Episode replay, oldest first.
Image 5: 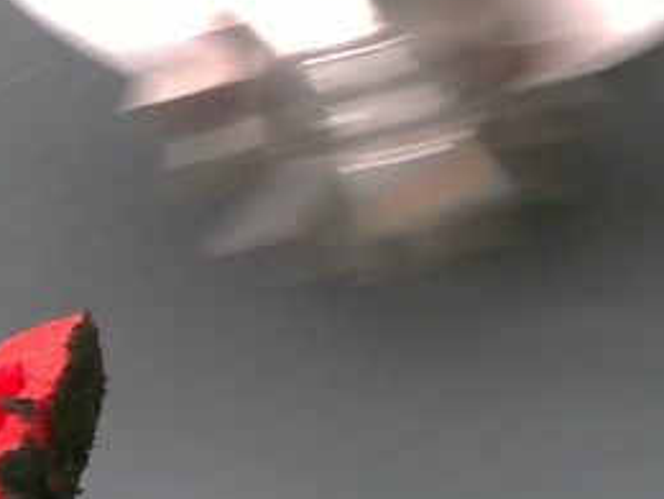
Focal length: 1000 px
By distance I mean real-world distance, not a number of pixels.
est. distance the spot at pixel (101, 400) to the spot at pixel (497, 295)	104 mm
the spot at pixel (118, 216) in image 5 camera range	172 mm
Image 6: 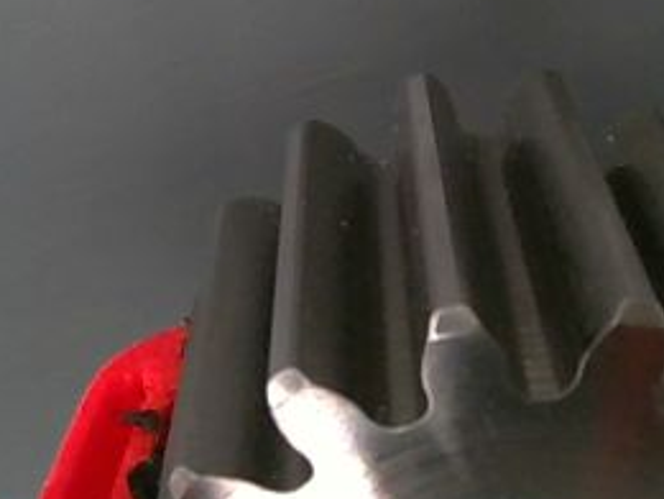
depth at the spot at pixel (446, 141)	76 mm
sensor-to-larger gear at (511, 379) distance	62 mm
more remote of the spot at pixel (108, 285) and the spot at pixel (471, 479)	the spot at pixel (108, 285)
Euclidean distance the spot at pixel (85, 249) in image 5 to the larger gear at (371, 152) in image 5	52 mm
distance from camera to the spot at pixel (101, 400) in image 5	96 mm
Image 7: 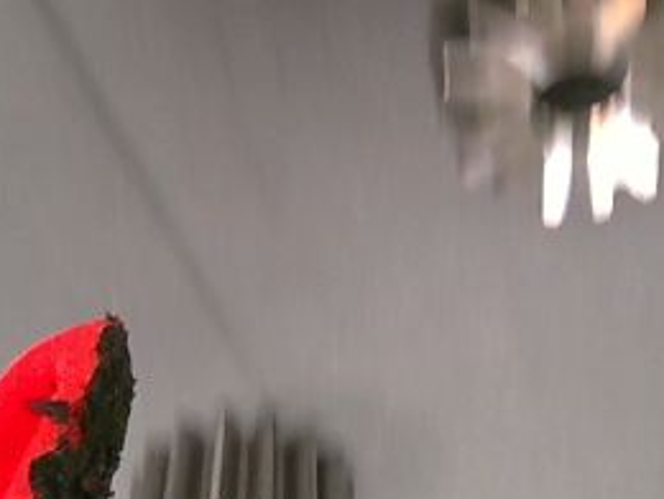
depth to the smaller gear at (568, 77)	178 mm
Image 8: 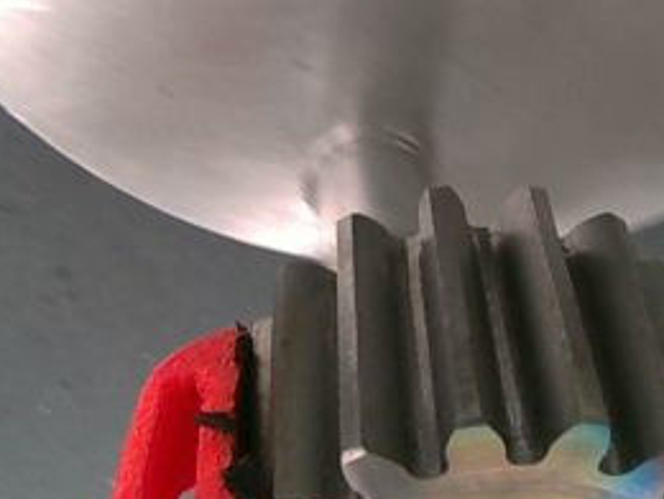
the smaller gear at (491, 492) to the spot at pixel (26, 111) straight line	69 mm
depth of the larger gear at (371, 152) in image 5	168 mm
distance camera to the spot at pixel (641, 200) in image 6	77 mm
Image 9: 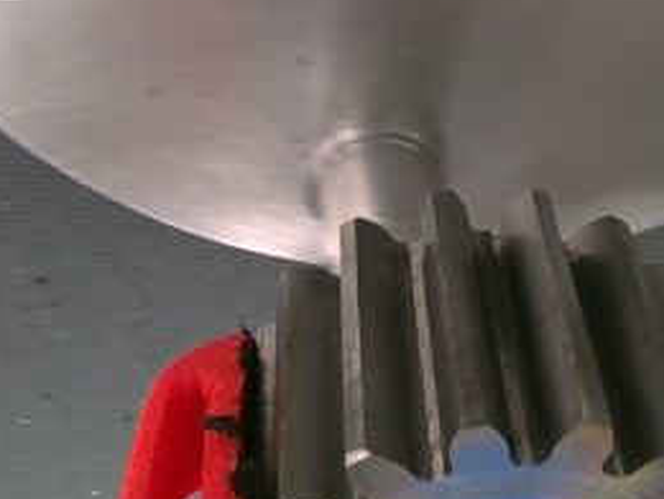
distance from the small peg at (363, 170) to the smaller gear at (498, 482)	47 mm
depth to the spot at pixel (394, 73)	108 mm
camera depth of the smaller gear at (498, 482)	76 mm
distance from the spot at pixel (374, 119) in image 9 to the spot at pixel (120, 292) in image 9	51 mm
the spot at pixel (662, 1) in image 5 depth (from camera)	156 mm
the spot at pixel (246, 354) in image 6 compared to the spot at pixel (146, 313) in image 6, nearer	the spot at pixel (246, 354) in image 6
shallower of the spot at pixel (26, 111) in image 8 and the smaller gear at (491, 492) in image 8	the smaller gear at (491, 492) in image 8
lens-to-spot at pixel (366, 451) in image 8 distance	72 mm
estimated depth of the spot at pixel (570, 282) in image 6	66 mm
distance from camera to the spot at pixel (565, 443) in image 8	72 mm
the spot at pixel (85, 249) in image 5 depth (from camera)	175 mm
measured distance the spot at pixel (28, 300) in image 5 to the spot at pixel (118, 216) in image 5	24 mm
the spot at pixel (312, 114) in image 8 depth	117 mm
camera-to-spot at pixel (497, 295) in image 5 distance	186 mm
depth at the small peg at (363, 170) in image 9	113 mm
